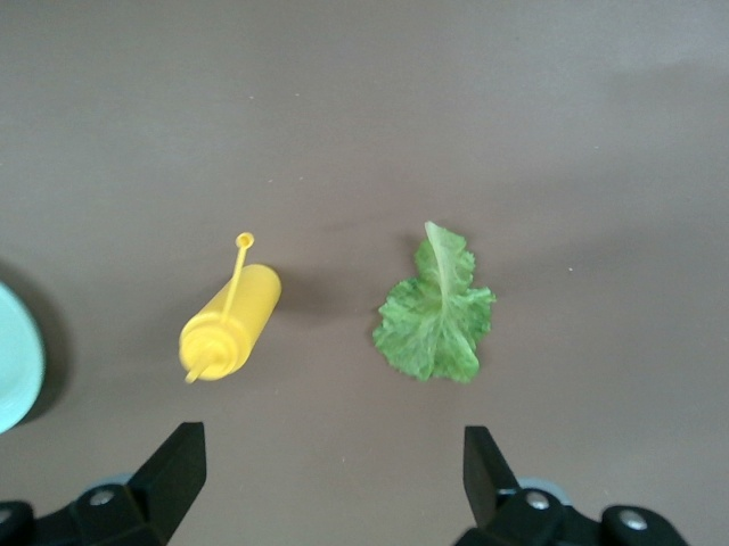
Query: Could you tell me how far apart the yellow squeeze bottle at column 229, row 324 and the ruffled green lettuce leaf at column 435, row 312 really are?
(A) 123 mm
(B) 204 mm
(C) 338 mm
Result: B
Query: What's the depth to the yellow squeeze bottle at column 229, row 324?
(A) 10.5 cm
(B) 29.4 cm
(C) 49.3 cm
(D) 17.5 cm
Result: B
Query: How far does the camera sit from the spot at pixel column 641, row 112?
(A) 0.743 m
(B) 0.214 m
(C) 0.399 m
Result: C
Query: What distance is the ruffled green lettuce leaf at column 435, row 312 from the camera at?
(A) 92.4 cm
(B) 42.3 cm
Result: B
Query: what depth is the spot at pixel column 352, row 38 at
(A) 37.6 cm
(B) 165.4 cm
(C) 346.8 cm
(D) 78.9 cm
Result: A
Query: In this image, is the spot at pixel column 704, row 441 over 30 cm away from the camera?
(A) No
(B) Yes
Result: B
